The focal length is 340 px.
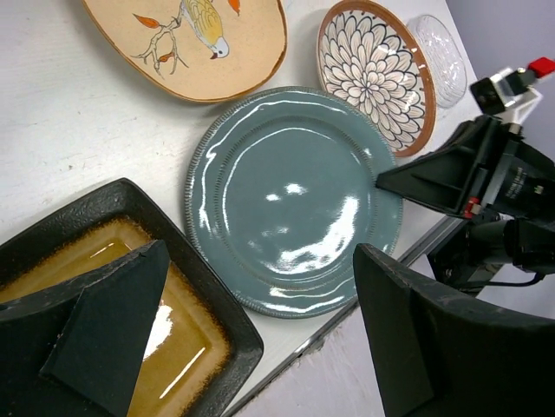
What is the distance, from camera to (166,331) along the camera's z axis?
0.275m

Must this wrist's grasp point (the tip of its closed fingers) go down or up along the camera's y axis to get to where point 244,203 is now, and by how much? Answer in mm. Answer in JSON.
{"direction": "up", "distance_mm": 25}

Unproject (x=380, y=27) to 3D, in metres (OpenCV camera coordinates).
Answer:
(0.145, -0.243, 0.446)

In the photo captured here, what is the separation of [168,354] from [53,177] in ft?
0.538

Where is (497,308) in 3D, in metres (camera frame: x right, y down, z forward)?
(0.052, 0.022, 0.078)

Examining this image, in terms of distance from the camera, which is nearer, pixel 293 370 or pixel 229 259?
pixel 229 259

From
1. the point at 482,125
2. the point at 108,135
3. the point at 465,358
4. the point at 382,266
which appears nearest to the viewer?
the point at 465,358

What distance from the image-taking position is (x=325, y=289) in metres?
0.351

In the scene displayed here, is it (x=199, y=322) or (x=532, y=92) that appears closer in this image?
(x=199, y=322)

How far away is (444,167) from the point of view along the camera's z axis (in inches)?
12.90

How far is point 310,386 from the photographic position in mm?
345

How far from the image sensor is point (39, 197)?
24.8 centimetres

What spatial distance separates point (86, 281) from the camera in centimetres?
9.7

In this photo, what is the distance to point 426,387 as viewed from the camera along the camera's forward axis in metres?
0.079

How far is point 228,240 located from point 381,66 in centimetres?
33.1

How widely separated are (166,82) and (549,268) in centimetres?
47.3

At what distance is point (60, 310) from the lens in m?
0.077

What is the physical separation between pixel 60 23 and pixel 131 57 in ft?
0.196

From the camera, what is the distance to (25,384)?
0.068 m

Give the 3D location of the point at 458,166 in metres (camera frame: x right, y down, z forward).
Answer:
(0.179, -0.043, 0.324)

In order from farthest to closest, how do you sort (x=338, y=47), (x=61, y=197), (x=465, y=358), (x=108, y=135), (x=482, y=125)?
(x=338, y=47) > (x=482, y=125) > (x=108, y=135) > (x=61, y=197) > (x=465, y=358)

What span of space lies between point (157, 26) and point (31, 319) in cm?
30.9

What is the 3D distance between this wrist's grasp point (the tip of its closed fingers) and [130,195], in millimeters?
153

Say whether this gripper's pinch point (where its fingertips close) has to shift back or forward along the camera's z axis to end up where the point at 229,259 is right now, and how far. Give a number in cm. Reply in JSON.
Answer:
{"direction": "forward", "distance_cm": 15.5}

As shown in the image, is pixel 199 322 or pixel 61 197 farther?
pixel 199 322

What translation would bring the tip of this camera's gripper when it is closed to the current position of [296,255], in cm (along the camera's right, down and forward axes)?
(3.1, 2.8, 20.1)
